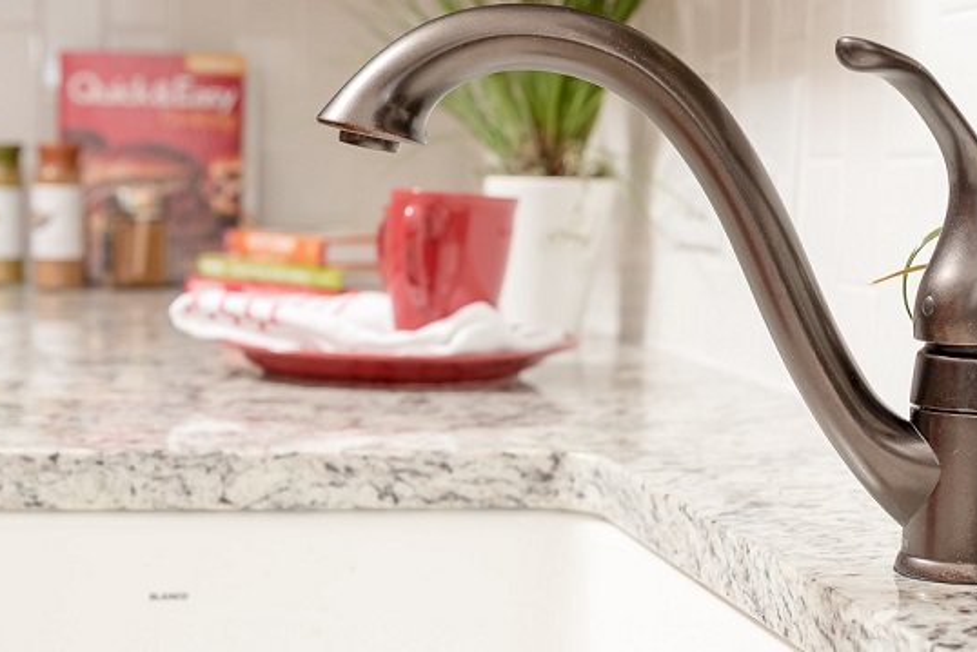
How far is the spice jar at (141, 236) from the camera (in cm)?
219.3
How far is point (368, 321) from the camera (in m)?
1.368
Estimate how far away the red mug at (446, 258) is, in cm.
142.3
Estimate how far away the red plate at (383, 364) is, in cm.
135.3
